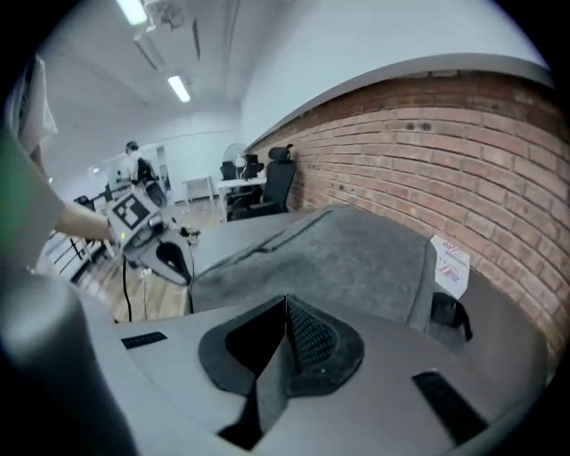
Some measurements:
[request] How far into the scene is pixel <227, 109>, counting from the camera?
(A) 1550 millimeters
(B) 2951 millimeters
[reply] B
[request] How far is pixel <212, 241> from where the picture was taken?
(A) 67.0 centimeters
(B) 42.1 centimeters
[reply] B
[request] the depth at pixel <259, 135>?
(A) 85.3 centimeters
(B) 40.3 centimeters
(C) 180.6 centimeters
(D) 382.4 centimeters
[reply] C
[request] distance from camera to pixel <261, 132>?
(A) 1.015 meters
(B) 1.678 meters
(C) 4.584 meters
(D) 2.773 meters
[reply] B
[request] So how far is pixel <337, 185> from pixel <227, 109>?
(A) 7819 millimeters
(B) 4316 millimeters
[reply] B
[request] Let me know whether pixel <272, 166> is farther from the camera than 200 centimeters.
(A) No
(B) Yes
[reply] A
